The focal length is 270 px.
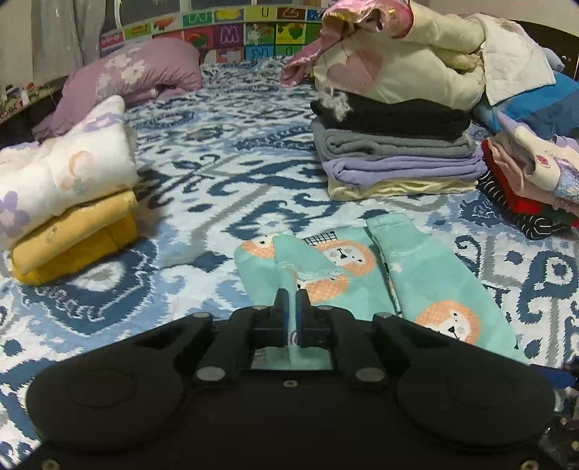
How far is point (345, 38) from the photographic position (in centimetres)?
66.4

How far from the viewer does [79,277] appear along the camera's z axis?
0.231 metres

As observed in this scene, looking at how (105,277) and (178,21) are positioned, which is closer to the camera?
(105,277)

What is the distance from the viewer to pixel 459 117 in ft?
1.039

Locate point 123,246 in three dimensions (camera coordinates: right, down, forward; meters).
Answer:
(-0.193, 0.015, 0.267)

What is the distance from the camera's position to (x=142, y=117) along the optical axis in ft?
2.364

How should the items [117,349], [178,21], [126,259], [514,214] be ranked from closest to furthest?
[117,349]
[126,259]
[514,214]
[178,21]

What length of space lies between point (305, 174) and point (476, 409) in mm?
370

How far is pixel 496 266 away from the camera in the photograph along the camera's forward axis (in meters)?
0.251

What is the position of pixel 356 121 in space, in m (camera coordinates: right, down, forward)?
(0.083, -0.142, 0.317)

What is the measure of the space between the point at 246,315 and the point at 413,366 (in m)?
0.063

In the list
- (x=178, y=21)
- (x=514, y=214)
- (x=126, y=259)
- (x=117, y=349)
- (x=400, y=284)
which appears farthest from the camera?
(x=178, y=21)

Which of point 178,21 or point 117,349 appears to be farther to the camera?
point 178,21

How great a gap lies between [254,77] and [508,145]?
1.114 metres

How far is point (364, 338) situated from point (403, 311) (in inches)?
5.53

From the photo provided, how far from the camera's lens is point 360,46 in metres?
0.634

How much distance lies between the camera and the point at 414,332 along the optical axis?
3.18 inches

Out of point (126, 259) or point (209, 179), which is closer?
point (126, 259)

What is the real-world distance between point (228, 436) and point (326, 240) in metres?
0.240

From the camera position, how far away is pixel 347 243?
0.273 metres

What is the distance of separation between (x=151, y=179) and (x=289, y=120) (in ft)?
1.145

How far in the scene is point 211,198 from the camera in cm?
34.0

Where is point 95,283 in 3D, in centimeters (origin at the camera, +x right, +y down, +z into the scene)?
(-20.6, 5.4, 22.6)
